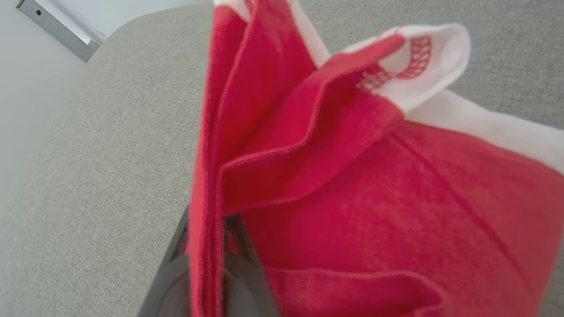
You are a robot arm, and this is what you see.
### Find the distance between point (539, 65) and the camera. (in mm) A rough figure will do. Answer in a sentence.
I'd estimate 186 mm.

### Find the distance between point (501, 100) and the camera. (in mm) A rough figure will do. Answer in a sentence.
I'd estimate 184 mm.

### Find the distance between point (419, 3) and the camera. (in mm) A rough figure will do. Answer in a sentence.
I'd estimate 250 mm.

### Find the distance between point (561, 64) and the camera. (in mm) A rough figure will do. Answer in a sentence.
I'd estimate 181 mm.

